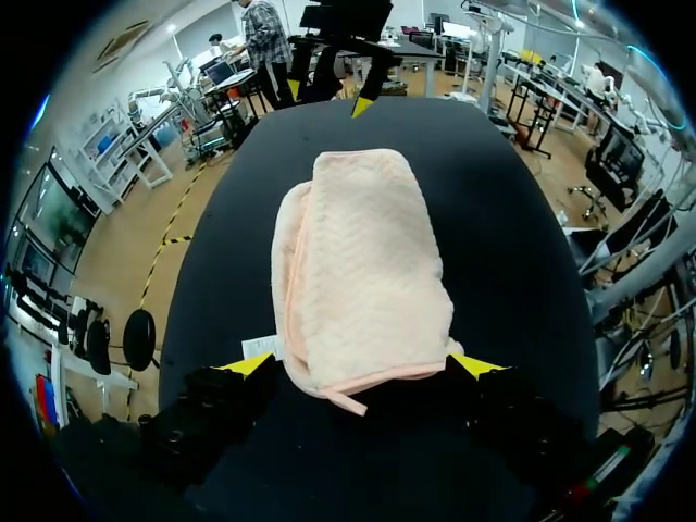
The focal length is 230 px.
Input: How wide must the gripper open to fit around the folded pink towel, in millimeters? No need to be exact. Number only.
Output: 197
